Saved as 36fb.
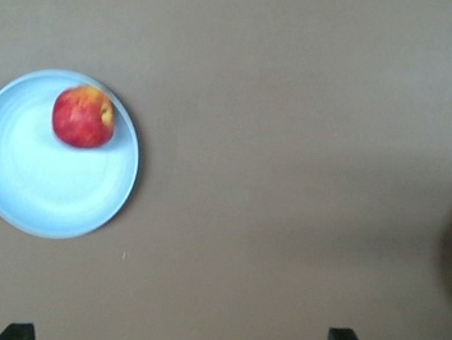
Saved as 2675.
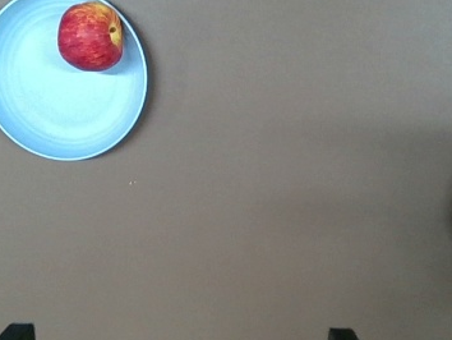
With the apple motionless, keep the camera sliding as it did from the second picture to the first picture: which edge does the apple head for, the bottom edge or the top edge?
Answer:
the bottom edge
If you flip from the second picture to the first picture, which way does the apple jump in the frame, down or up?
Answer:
down
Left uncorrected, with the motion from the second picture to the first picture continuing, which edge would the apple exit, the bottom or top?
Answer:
bottom
